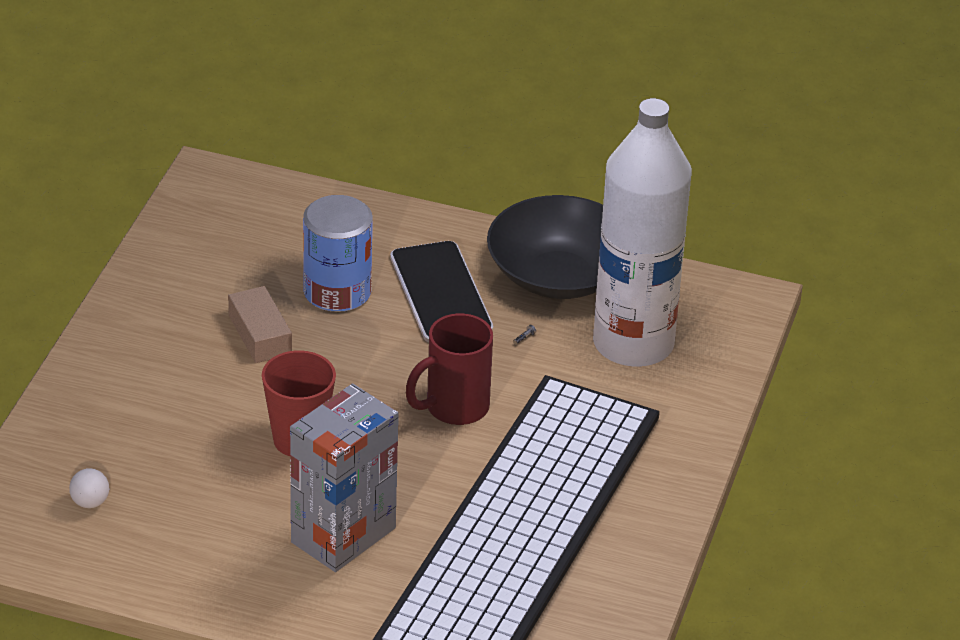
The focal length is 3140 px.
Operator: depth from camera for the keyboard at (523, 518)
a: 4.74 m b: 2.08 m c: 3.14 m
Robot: c: 3.14 m
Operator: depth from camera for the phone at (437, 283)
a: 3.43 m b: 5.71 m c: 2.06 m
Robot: a: 3.43 m
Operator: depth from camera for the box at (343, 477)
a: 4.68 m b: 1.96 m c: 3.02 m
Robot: c: 3.02 m
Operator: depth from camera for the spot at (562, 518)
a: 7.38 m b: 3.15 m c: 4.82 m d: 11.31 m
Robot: b: 3.15 m
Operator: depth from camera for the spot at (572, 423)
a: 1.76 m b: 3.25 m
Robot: b: 3.25 m
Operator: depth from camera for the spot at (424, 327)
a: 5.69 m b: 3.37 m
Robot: b: 3.37 m
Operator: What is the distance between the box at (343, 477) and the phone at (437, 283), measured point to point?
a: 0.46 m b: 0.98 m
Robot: a: 0.46 m
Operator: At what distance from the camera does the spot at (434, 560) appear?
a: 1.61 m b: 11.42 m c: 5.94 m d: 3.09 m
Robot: d: 3.09 m
